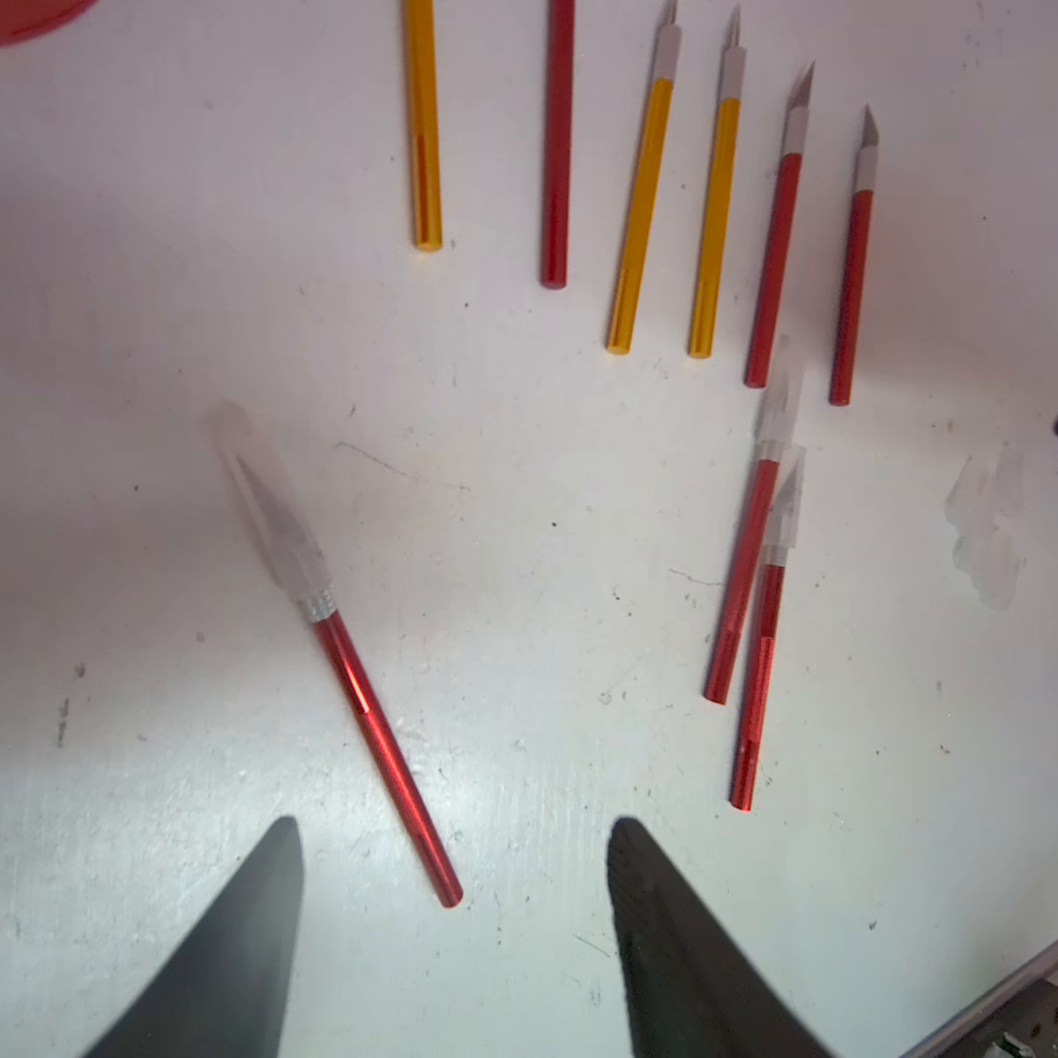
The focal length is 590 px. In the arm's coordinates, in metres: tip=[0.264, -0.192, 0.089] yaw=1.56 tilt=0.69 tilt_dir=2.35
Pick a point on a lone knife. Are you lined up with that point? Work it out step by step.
Lone knife: pixel (368, 729)
Going straight down, the gripper lands at: (315, 721)
Gap right in the image: about 0.012 m
Gap up in the image: about -0.002 m
Image right, in the arm's axes = (cos(yaw), sin(yaw)) = (cos(1.56), sin(1.56)) = (0.011, 1.000)
Image up, in the arm's axes = (-sin(yaw), cos(yaw)) = (-1.000, 0.011)
Move = gap right * image right + gap up * image up = 0.012 * (0.011, 1.000) + (-0.002) * (-1.000, 0.011) = (0.002, 0.012) m
Target = tip + move = (0.264, -0.192) + (0.002, 0.012) = (0.266, -0.180) m
Length of the move = sqrt(0.002^2 + 0.012^2) = 0.012 m
Lined up (within 0.02 m)? 0.012 < 0.02, so yes
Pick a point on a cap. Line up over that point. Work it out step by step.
Cap: pixel (278, 514)
Going straight down, the gripper lands at: (315, 721)
Gap right in the image: about -0.011 m
Gap up in the image: about 0.053 m
Image right, in the arm's axes = (cos(yaw), sin(yaw)) = (cos(1.56), sin(1.56)) = (0.011, 1.000)
Image up, in the arm's axes = (-sin(yaw), cos(yaw)) = (-1.000, 0.011)
Move = gap right * image right + gap up * image up = -0.011 * (0.011, 1.000) + 0.053 * (-1.000, 0.011) = (-0.053, -0.010) m
Target = tip + move = (0.264, -0.192) + (-0.053, -0.010) = (0.211, -0.202) m
Length of the move = sqrt((-0.053)^2 + (-0.010)^2) = 0.054 m
Already lined up (within 0.02 m)? 0.054 >= 0.02, so no
